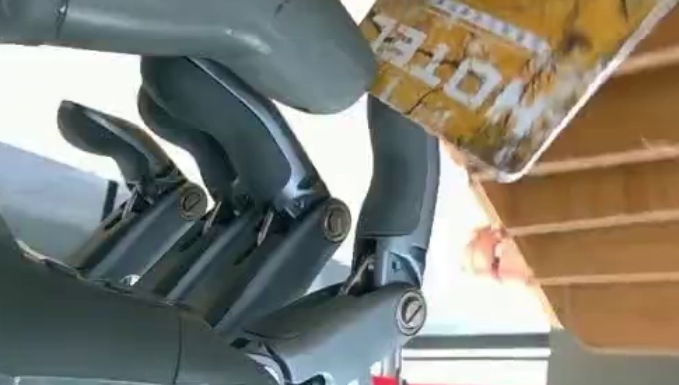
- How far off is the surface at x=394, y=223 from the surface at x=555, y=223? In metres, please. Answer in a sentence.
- Taking depth into account, the surface at x=555, y=223 and the surface at x=394, y=223 are 0.056 m apart.
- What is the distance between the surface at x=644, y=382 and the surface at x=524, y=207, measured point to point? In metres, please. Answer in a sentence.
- The distance from the surface at x=644, y=382 to the surface at x=524, y=207 is 0.168 m.
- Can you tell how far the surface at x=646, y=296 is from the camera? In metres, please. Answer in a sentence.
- Measured from the camera, the surface at x=646, y=296 is 0.187 m away.
